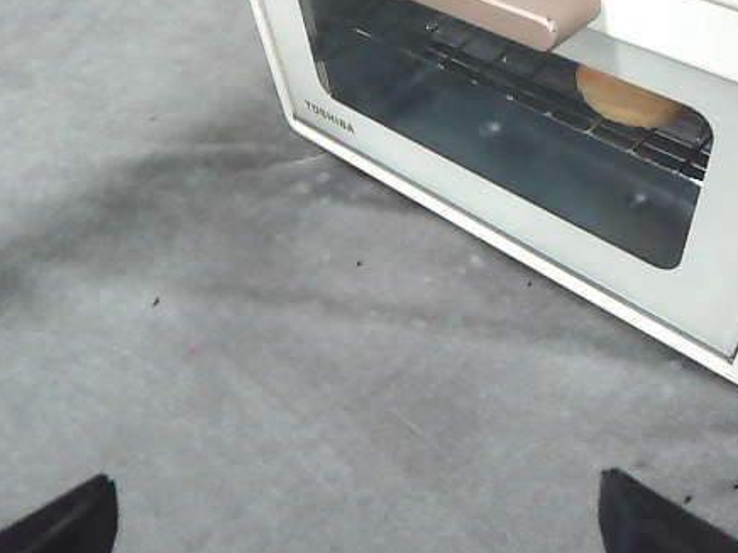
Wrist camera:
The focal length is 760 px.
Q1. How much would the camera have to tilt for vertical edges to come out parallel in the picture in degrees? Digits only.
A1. 51

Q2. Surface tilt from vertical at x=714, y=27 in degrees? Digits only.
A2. 0

